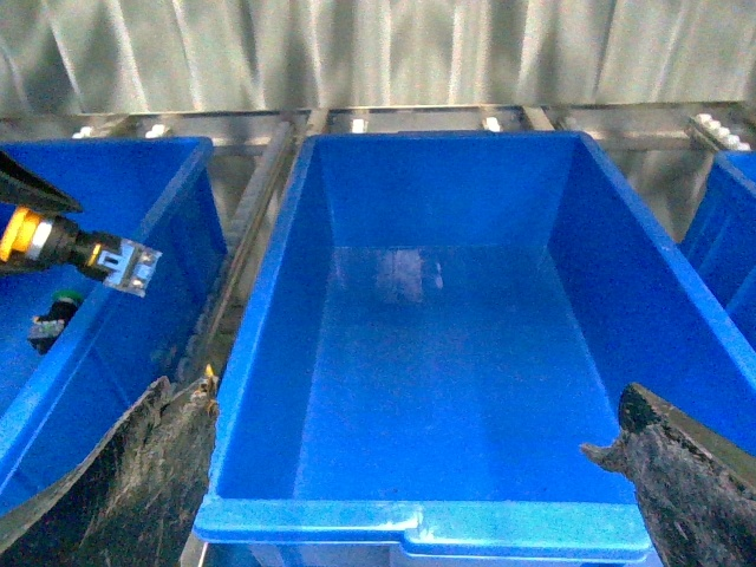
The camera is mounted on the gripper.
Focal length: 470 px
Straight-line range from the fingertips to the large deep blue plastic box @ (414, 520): 15.4 centimeters.
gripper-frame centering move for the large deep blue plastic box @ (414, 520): 0.9 centimeters right, then 13.9 centimeters down.
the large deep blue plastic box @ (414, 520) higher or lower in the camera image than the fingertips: Lower.
